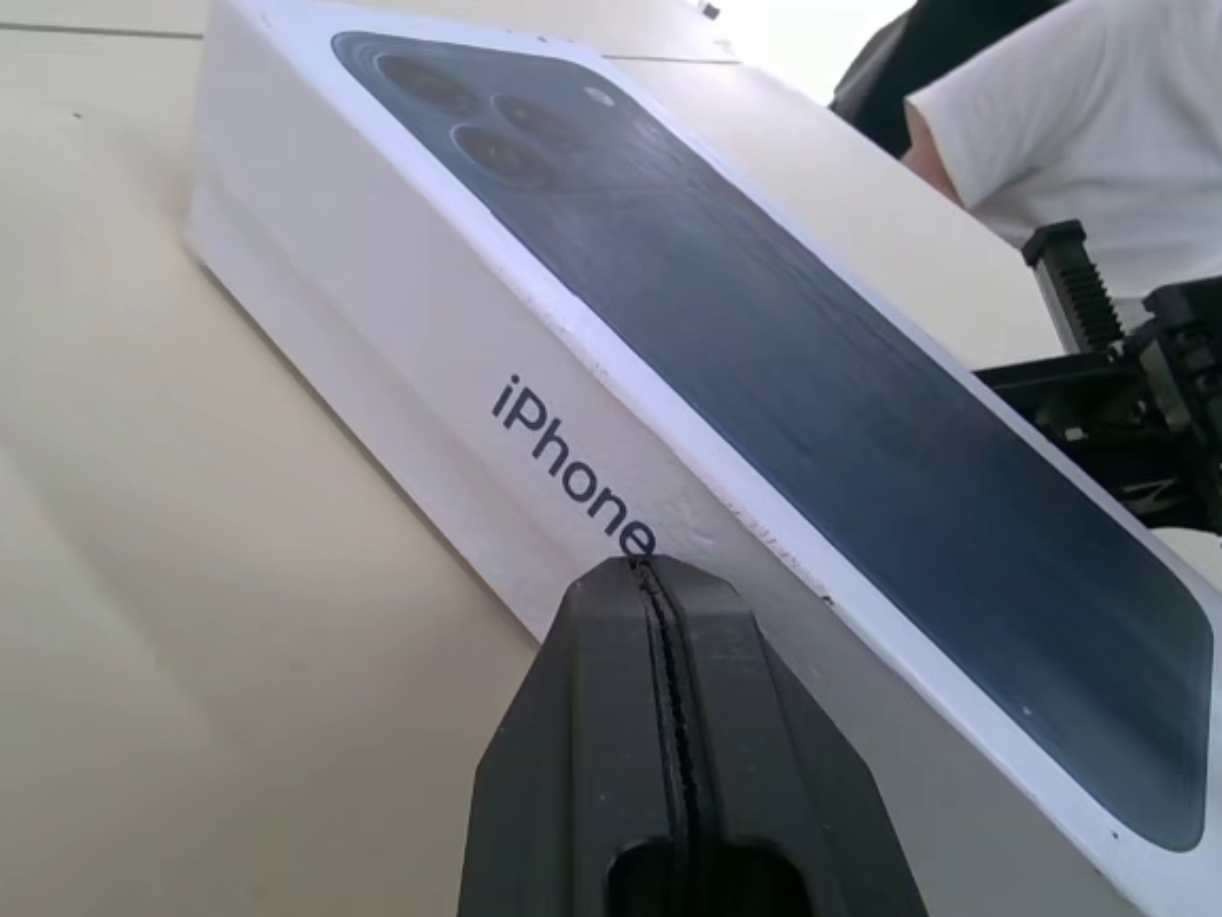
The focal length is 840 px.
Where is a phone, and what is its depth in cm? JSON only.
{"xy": [673, 281], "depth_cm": 12.8}
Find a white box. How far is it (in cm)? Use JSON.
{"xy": [484, 296], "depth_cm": 10.3}
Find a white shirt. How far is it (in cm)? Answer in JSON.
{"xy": [1097, 119], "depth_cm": 82.1}
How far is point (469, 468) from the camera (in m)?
0.116
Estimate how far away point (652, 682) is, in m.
0.069
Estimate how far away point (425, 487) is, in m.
0.125
